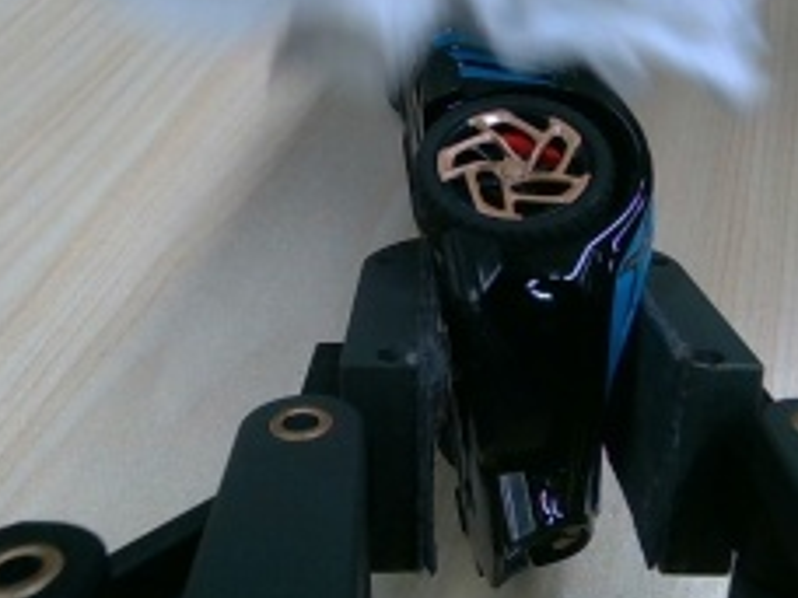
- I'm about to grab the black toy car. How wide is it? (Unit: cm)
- ~2.0 cm
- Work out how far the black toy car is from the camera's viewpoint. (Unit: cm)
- ~7.5 cm
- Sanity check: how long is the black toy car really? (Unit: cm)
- ~5.4 cm
